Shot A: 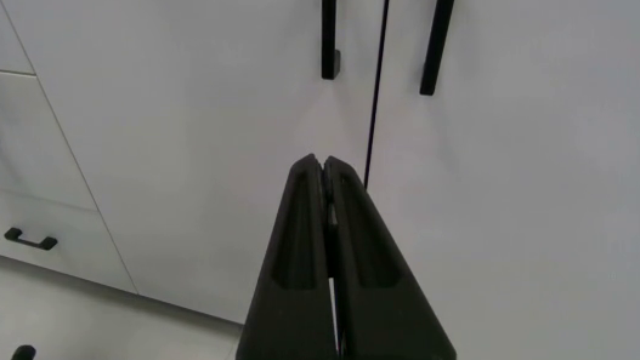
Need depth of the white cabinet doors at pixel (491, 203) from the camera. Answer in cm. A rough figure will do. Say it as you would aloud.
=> Thirty-eight centimetres.
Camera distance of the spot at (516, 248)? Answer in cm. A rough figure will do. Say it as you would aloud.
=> Forty centimetres.
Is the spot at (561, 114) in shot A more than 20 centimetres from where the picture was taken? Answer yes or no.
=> Yes.
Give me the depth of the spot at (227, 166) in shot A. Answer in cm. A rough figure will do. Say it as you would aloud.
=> Forty-five centimetres.
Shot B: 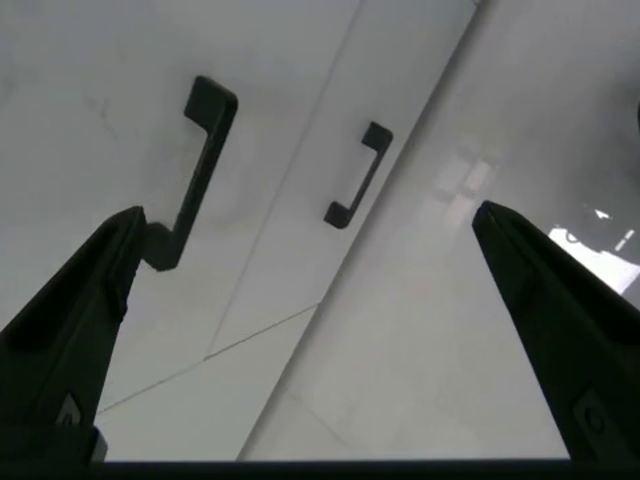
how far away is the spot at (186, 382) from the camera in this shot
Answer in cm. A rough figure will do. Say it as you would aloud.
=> Thirty-three centimetres.
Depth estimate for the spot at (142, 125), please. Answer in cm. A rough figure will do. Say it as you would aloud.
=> Eighteen centimetres.
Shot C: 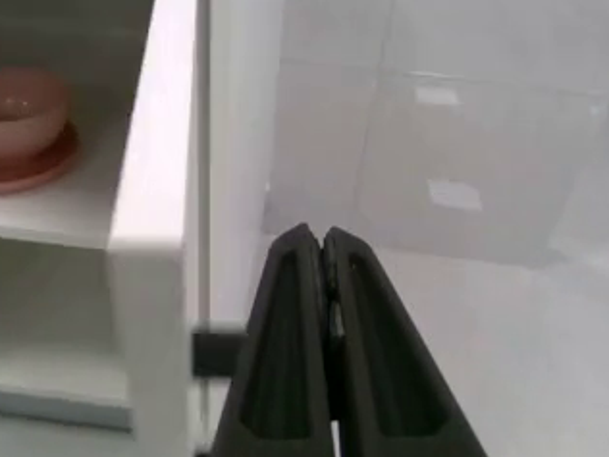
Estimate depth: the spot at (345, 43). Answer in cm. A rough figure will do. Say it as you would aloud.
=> One hundred four centimetres.
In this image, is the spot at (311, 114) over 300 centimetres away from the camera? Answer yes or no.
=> No.
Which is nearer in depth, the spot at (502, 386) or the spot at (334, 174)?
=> The spot at (502, 386).
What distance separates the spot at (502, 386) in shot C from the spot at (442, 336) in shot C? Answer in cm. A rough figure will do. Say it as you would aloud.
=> Thirteen centimetres.
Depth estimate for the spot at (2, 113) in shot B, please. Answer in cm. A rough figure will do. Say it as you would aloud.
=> Fourteen centimetres.
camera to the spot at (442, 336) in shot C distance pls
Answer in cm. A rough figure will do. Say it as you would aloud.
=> One hundred twelve centimetres.
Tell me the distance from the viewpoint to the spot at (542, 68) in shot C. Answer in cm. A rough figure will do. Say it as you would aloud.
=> One hundred seven centimetres.
